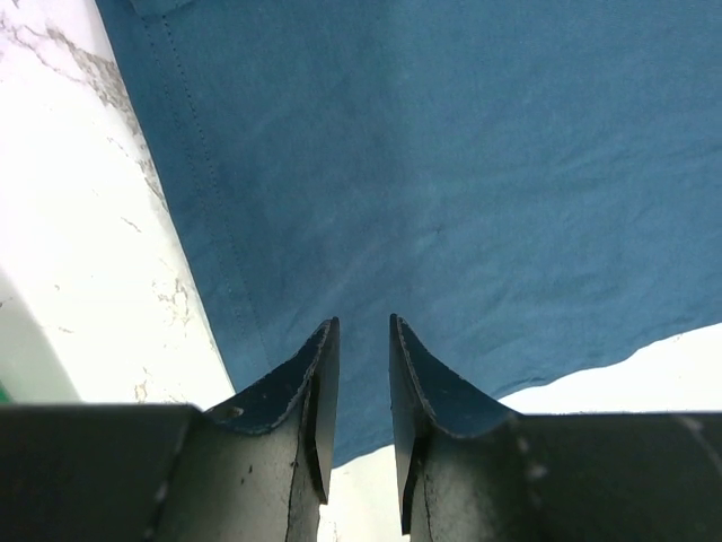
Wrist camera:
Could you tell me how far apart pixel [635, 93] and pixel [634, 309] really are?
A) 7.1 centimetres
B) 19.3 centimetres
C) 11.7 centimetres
C) 11.7 centimetres
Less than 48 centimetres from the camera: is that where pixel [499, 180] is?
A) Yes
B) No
A) Yes
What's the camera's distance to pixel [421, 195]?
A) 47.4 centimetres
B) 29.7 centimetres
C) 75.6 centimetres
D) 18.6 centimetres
D) 18.6 centimetres
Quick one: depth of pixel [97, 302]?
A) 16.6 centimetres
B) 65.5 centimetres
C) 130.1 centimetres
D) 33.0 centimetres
A) 16.6 centimetres
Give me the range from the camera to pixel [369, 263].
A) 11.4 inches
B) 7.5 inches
B) 7.5 inches
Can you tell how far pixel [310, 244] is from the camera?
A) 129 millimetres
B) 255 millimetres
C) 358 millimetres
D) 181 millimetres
D) 181 millimetres
